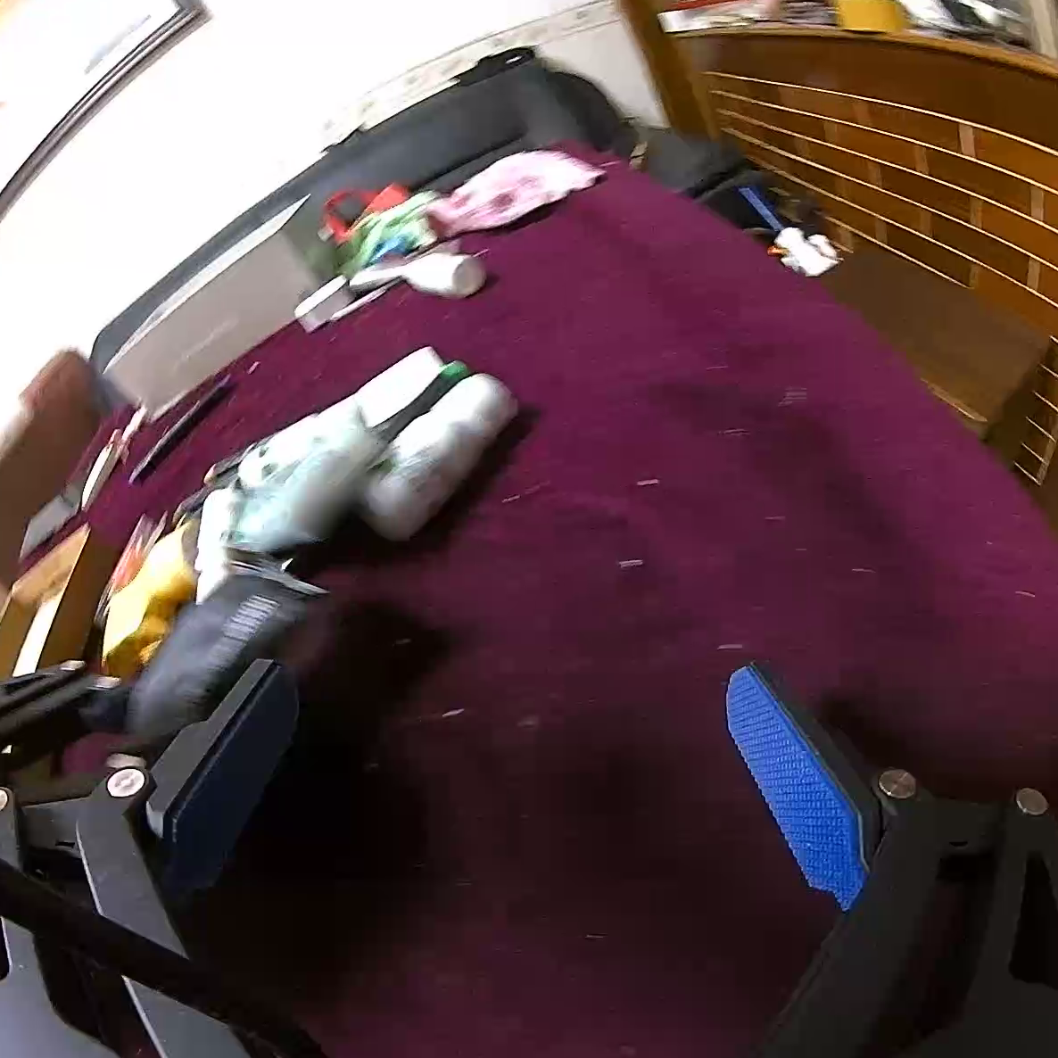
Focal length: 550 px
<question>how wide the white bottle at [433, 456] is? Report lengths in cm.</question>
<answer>3.4</answer>
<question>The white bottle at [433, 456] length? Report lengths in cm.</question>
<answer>8.8</answer>
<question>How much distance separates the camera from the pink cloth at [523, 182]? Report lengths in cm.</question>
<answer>44.5</answer>
